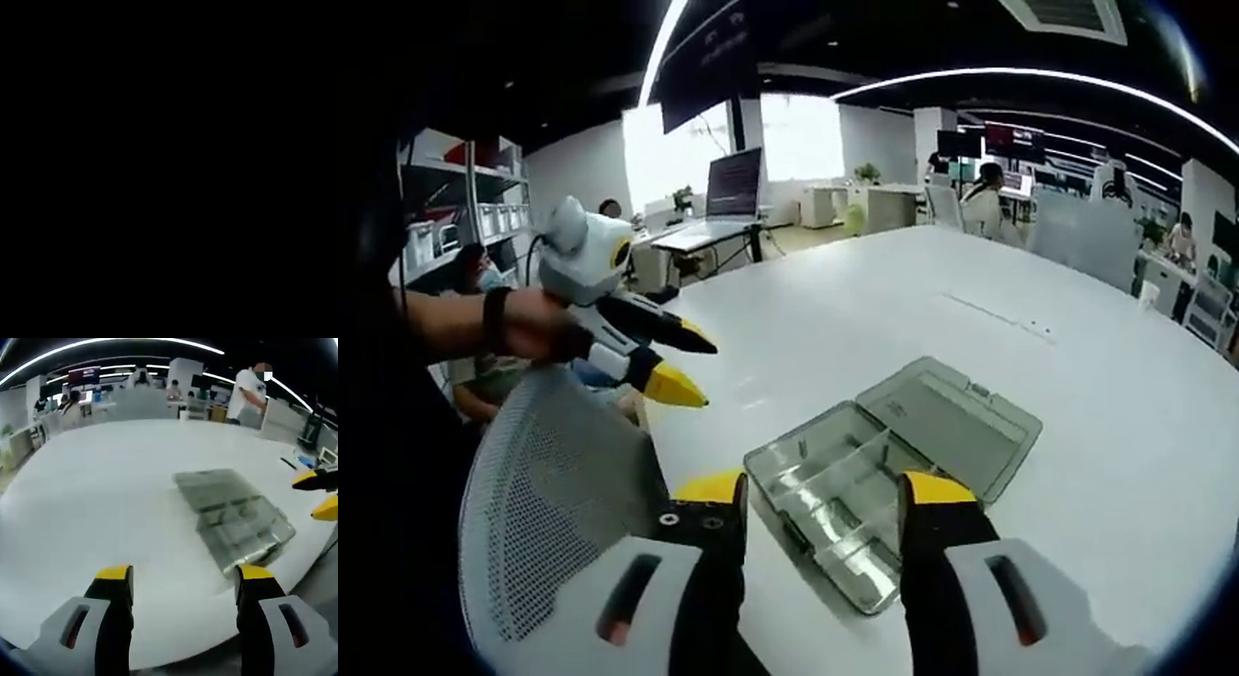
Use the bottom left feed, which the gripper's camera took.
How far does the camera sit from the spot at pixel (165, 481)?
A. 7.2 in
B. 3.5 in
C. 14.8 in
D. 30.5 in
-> C
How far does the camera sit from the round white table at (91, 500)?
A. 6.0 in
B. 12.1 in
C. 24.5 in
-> B
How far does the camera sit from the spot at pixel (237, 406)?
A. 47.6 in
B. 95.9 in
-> A
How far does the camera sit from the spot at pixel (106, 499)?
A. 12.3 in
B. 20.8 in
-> A
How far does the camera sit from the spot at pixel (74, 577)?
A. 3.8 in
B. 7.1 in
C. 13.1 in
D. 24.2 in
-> B
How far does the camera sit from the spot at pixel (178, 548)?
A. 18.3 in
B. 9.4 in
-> B
